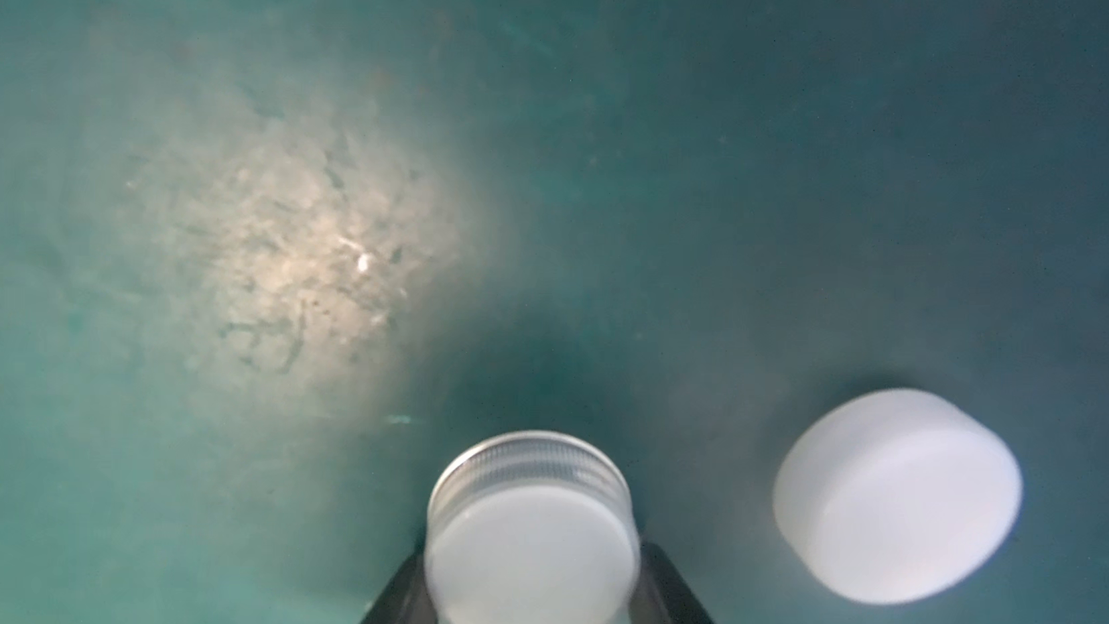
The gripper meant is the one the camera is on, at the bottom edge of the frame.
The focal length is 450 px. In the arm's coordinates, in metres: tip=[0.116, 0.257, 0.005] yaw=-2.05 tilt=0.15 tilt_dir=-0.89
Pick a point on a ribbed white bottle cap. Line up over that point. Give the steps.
Ribbed white bottle cap: pixel (531, 557)
Where the gripper would land: (522, 578)
Error right in the picture ~ 0.001 m
Error up in the picture ~ 0.017 m
Picture right, in the arm's axes = (cos(yaw), sin(yaw)) = (cos(-2.05), sin(-2.05)) = (-0.461, -0.887)
Picture up, in the arm's axes = (-sin(yaw), cos(yaw)) = (0.887, -0.461)
Move = error right * picture right + error up * picture up = 0.001 * (-0.461, -0.887) + 0.017 * (0.887, -0.461) = (0.015, -0.009) m
Target = tip + move = (0.116, 0.257) + (0.015, -0.009) = (0.131, 0.248) m
Length of the move = sqrt(0.015**2 + (-0.009)**2) = 0.017 m
Lined up before moving (within 0.02 m)? 0.017 < 0.02, so yes
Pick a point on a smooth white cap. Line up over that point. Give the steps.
Smooth white cap: pixel (896, 494)
Where the gripper would land: (522, 578)
Error right in the picture ~ 0.062 m
Error up in the picture ~ 0.028 m
Picture right, in the arm's axes = (cos(yaw), sin(yaw)) = (cos(-2.05), sin(-2.05)) = (-0.461, -0.887)
Picture up, in the arm's axes = (-sin(yaw), cos(yaw)) = (0.887, -0.461)
Move = error right * picture right + error up * picture up = 0.062 * (-0.461, -0.887) + 0.028 * (0.887, -0.461) = (-0.004, -0.068) m
Target = tip + move = (0.116, 0.257) + (-0.004, -0.068) = (0.112, 0.189) m
Length of the move = sqrt((-0.004)**2 + (-0.068)**2) = 0.068 m
Lined up before moving (within 0.02 m)? 0.068 >= 0.02, so no
